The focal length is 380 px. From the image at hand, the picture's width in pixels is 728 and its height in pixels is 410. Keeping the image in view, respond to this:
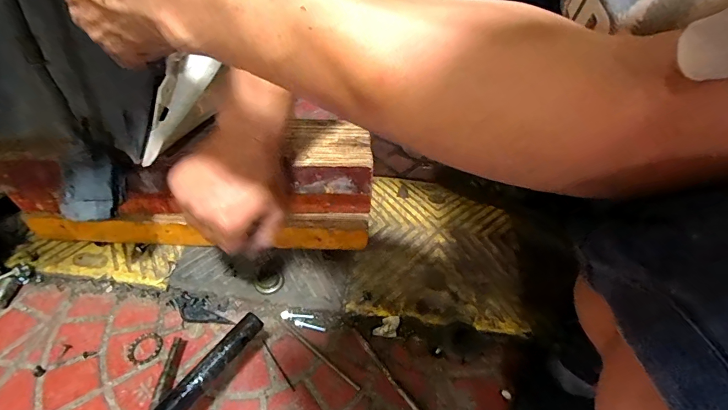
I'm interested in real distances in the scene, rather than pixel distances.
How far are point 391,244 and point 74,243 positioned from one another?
467 millimetres

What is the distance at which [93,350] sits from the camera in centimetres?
47.0

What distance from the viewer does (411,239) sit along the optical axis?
1.915 ft

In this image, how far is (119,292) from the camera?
20.84 inches

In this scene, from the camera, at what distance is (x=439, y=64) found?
16.6 centimetres

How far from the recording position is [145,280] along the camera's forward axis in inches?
20.74

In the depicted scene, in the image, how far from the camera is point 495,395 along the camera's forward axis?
447mm

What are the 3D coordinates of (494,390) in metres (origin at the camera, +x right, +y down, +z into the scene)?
(0.155, 0.220, 0.451)

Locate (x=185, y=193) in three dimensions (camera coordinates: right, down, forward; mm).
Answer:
(-165, -10, 353)

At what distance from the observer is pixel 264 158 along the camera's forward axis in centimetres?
36.4

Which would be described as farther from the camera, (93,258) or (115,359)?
(93,258)

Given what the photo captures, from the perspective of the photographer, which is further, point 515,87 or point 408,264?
point 408,264

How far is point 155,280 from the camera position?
0.528 m

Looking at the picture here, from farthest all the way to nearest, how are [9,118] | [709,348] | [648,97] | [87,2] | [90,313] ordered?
1. [90,313]
2. [9,118]
3. [87,2]
4. [648,97]
5. [709,348]

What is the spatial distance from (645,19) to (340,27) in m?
0.153

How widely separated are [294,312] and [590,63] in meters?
0.443

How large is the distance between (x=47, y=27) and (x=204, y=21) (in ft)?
1.000

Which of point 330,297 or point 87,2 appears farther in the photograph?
point 330,297

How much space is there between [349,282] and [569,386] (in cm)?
28.8

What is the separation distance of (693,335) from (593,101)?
0.095 m

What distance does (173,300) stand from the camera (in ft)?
1.701

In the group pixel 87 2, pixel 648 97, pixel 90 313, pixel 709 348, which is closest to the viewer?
pixel 709 348

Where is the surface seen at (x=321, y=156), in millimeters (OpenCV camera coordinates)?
(-53, -60, 478)
